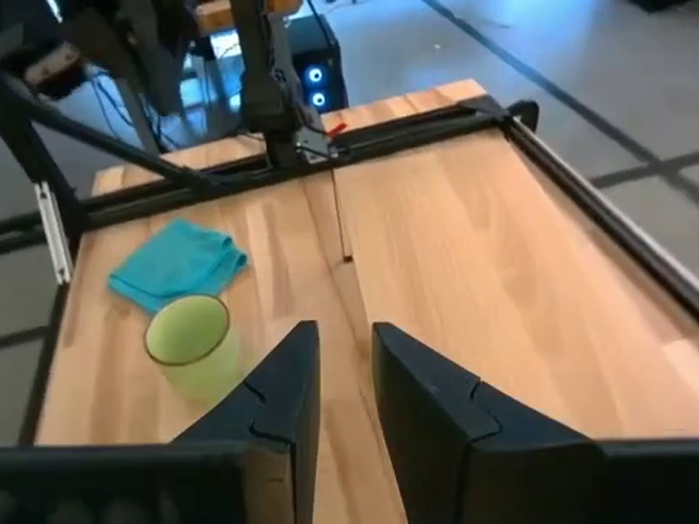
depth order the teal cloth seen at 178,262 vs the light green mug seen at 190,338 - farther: the teal cloth
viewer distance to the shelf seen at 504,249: 42.9 cm
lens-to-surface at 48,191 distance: 67.9 cm
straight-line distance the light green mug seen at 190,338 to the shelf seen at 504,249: 32.0 cm
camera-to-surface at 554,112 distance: 260.4 cm
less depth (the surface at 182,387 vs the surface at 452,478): the surface at 452,478
